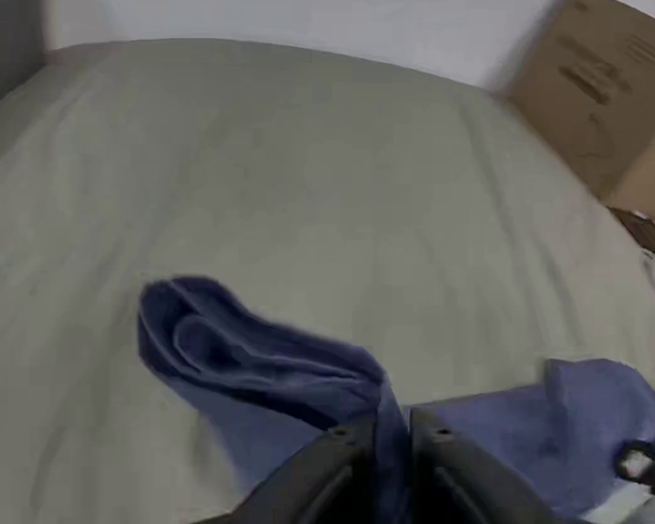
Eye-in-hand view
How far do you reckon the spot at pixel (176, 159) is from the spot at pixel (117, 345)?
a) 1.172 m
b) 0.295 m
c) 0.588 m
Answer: b
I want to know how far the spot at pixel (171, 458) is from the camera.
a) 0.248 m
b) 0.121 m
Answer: a
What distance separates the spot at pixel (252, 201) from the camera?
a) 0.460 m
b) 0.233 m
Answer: a
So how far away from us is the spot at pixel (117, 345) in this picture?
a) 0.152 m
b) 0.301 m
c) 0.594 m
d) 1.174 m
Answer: b
